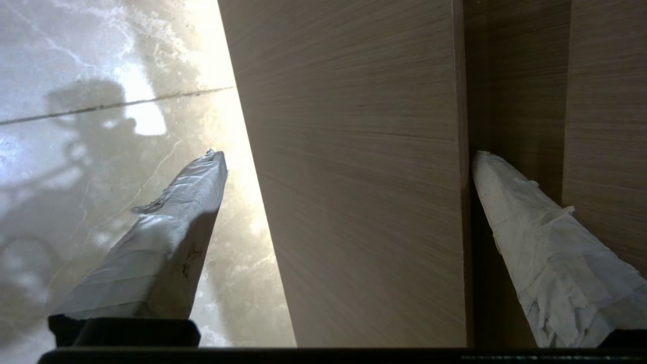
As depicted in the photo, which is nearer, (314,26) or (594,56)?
(594,56)

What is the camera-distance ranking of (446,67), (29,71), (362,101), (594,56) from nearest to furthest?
(594,56)
(446,67)
(362,101)
(29,71)

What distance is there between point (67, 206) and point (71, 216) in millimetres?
14

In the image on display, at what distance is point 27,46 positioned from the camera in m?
0.36

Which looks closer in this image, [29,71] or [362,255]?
[362,255]

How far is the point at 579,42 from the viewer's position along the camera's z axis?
77 millimetres

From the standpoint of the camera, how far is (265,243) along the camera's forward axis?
0.55 meters

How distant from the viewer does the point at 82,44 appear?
0.39 m

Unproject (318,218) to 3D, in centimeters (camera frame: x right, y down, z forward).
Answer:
(-0.4, 2.5, 20.5)

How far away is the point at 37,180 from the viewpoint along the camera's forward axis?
382 mm

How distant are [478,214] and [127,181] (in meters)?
0.44

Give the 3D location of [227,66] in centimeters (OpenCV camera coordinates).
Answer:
(-14.0, -16.2, 47.2)

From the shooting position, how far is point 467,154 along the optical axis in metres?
0.11

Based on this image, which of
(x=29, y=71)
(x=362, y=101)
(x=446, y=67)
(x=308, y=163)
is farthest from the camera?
(x=29, y=71)

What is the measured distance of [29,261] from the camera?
0.39 m

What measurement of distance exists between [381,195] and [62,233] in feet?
1.44

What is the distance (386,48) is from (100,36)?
41.7 cm

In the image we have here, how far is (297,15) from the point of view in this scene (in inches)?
6.53

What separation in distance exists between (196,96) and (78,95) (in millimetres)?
136

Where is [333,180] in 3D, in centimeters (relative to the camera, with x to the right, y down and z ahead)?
(0.5, 0.1, 17.9)

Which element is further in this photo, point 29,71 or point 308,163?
point 29,71

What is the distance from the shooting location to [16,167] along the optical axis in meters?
0.37

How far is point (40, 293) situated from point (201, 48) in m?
0.37
